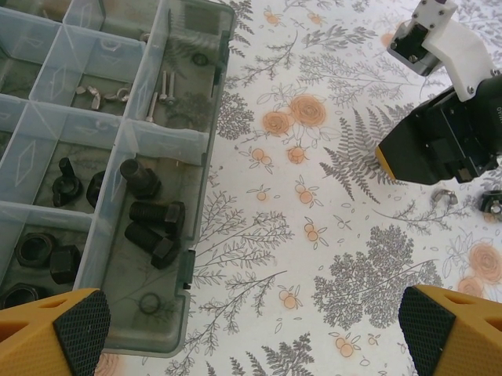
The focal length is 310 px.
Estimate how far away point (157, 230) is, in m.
0.24
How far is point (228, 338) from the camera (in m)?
0.24
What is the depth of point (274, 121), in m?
0.32
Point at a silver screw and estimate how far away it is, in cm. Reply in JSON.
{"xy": [154, 101], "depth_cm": 28.8}
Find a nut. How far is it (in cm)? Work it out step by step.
Pixel: (65, 258)
Edge pixels: (65, 246), (65, 283)
Size in the image = 283 − 246 = 37 px
True size ≈ 2.5 cm
Depth = focal length × true size / size in the image = 310 × 2.5 / 37 = 20.9 cm
